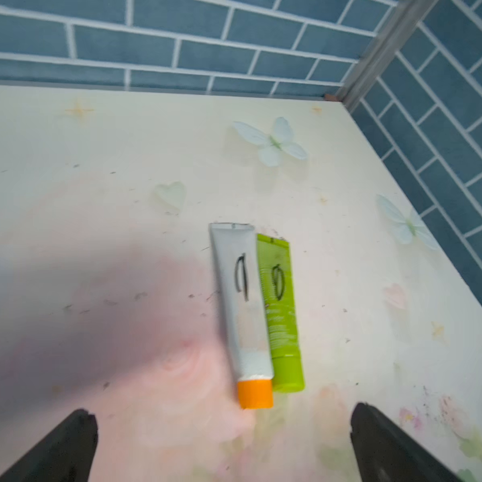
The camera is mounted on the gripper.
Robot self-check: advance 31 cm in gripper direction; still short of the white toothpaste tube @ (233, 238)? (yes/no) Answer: no
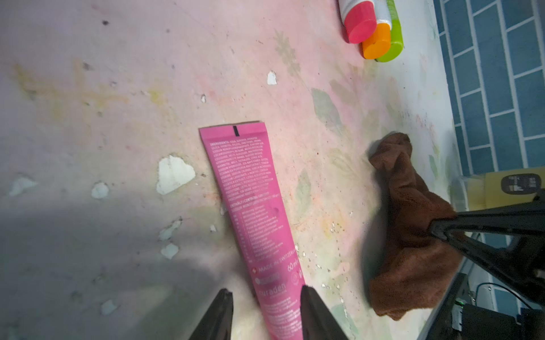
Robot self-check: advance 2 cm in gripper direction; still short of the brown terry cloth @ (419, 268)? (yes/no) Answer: yes
